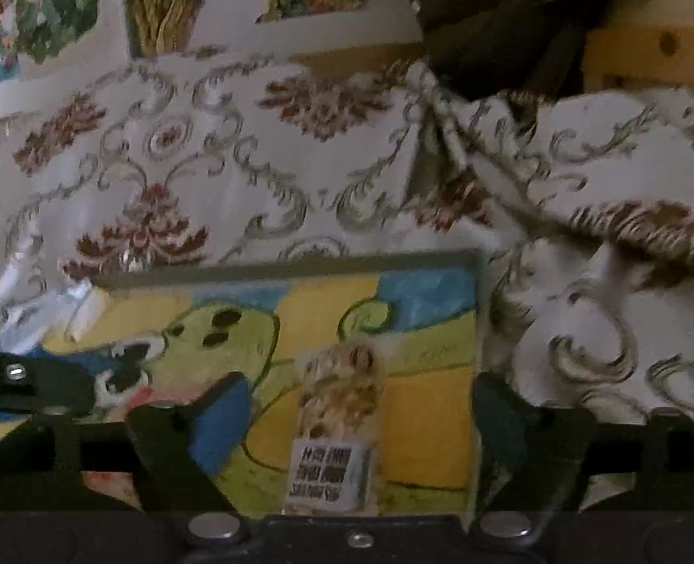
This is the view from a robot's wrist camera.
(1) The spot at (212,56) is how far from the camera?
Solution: In camera coordinates, the spot at (212,56) has a depth of 0.701 m.
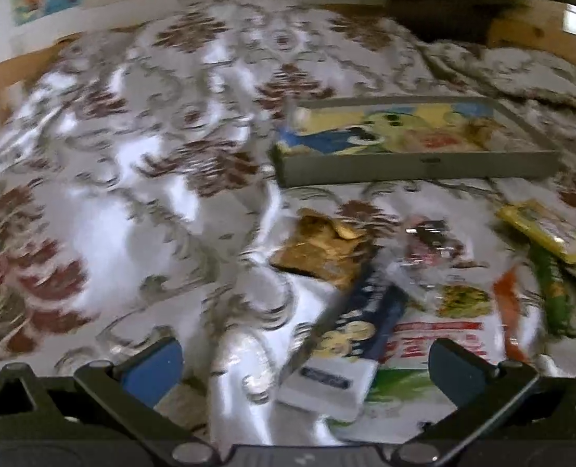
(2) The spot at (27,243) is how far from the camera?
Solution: In camera coordinates, the spot at (27,243) has a depth of 0.245 m.
